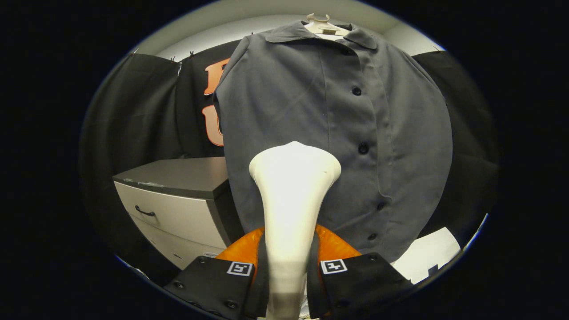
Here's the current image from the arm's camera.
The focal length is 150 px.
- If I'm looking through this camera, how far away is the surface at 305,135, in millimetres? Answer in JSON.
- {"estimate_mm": 193}
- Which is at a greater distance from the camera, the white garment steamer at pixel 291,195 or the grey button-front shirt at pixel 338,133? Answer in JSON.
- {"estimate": "grey button-front shirt"}
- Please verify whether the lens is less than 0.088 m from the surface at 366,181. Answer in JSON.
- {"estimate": false}
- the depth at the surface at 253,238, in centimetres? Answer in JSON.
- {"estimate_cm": 10}
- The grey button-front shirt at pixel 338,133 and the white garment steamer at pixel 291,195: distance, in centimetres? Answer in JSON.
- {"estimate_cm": 13}
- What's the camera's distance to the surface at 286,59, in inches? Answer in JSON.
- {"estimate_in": 7}
